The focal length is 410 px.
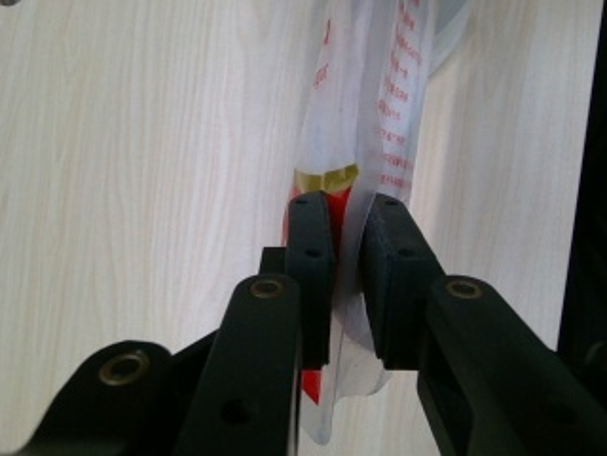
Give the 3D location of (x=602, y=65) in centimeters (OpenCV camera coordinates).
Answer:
(26.2, -14.2, 34.9)

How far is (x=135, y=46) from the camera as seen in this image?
0.367 m

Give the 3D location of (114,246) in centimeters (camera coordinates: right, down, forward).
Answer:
(-16.5, 1.6, 36.6)

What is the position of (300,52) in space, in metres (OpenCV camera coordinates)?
(-0.002, -0.139, 0.327)

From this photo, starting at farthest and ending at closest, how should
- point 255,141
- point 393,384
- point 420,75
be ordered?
point 255,141, point 393,384, point 420,75

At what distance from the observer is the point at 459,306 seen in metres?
0.068

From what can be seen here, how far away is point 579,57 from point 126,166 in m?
0.362

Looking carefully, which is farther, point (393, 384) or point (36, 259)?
point (36, 259)

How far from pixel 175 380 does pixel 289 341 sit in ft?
0.058

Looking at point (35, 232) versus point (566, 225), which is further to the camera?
point (35, 232)

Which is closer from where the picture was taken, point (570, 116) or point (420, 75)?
point (420, 75)

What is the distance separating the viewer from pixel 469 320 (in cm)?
6.5

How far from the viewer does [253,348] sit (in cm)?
6.0

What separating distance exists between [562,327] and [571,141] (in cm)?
15.7

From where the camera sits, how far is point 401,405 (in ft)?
0.978

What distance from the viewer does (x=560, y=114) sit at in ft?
0.906

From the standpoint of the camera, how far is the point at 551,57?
279mm

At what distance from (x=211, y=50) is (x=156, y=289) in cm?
20.7

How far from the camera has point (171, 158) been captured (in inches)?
13.94

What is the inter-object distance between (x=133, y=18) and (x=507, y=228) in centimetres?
35.8

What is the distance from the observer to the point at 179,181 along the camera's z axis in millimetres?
352

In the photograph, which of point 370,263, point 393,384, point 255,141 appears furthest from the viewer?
point 255,141

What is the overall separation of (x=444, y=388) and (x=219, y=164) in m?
0.298
